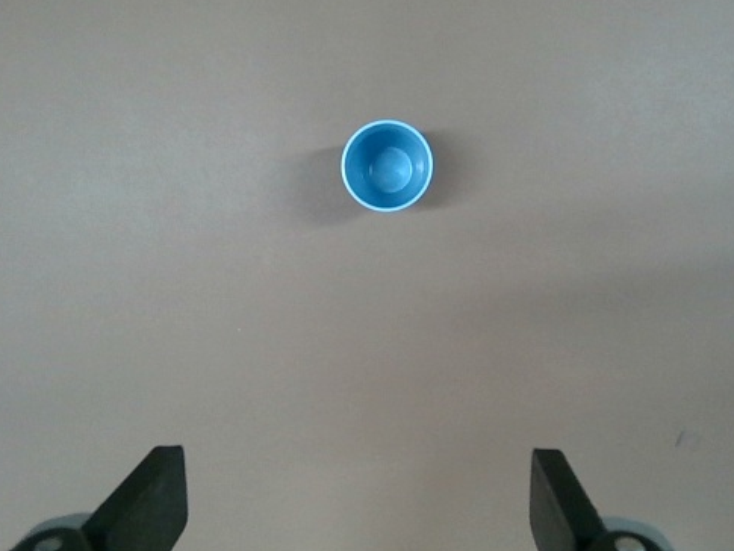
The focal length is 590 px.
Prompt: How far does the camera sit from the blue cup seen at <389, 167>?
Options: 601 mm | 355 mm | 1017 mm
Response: 601 mm

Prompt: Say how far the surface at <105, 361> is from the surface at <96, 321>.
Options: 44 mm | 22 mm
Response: 44 mm

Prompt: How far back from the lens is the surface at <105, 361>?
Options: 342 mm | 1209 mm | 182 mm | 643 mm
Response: 643 mm

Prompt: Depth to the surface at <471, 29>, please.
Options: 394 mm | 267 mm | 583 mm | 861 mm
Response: 583 mm

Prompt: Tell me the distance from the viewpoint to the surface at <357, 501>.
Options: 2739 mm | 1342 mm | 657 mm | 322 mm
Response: 657 mm

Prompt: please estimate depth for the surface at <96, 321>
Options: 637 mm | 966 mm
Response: 637 mm

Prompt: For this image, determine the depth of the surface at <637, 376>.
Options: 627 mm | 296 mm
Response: 627 mm

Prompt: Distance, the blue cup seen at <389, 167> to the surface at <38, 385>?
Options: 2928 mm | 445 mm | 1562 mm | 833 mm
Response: 445 mm

